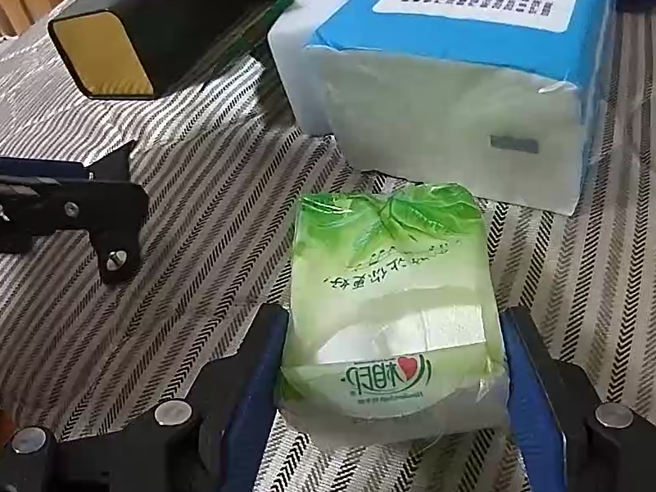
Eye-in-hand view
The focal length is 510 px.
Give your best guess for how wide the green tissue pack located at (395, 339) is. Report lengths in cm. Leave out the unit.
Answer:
4.7
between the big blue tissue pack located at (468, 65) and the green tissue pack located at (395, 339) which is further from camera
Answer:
big blue tissue pack
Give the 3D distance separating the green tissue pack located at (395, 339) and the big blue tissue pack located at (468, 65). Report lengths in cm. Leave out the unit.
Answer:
7.6
